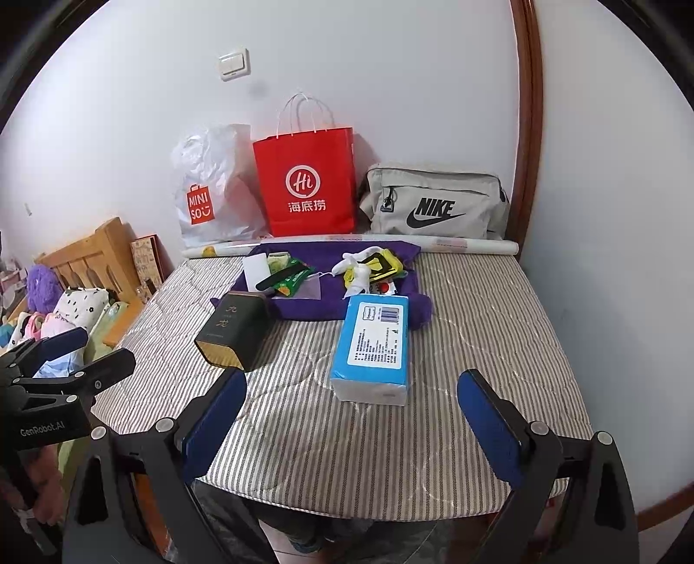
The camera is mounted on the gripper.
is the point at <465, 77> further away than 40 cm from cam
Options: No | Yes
Yes
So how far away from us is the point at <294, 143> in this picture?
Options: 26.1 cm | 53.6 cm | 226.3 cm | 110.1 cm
53.6 cm
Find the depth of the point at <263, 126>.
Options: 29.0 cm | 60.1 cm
60.1 cm
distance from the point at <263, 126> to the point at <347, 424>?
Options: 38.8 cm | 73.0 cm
73.0 cm
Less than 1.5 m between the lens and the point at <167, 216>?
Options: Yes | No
Yes
